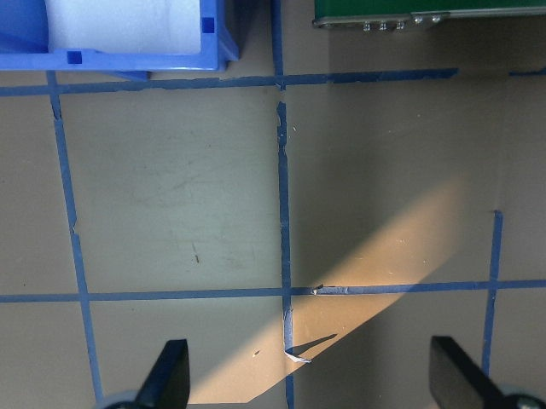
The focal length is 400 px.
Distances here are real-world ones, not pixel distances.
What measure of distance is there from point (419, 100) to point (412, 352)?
29.9 centimetres

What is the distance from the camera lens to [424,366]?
0.489m

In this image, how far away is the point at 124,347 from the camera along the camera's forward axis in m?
0.488

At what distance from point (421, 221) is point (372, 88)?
159mm

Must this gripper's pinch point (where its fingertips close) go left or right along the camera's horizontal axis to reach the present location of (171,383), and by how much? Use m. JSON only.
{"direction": "left", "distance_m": 0.045}

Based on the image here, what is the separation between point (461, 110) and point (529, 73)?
7.7 centimetres

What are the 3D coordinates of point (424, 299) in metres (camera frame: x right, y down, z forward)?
(0.177, 0.111, 0.469)

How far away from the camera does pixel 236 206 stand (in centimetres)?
44.6

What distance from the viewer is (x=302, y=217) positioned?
0.448 meters

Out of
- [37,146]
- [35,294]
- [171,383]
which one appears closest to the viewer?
[171,383]

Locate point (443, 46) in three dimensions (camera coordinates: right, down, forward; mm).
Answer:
(172, -164, 404)

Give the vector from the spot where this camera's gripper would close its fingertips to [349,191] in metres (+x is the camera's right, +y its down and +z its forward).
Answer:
(0.070, -0.074, 0.280)

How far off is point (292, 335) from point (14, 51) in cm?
40.9

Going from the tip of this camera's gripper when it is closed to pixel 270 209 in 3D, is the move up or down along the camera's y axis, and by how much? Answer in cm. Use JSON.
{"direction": "up", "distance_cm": 5.4}

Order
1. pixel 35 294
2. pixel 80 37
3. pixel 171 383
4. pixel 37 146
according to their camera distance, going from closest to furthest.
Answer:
pixel 171 383
pixel 80 37
pixel 37 146
pixel 35 294

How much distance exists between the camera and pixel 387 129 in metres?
0.424

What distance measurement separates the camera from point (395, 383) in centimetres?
49.5

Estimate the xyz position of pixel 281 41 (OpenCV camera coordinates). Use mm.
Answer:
(6, -169, 405)

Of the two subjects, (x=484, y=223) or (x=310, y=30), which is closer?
(x=310, y=30)

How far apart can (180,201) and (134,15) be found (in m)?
0.192

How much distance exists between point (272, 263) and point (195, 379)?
0.183m

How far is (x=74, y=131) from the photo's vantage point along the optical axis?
42.9 centimetres

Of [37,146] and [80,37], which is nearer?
[80,37]

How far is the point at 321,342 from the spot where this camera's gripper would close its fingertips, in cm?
34.4

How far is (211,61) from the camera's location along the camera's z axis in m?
0.275

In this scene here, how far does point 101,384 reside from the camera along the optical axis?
0.501 metres

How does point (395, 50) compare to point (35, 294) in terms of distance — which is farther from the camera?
point (35, 294)
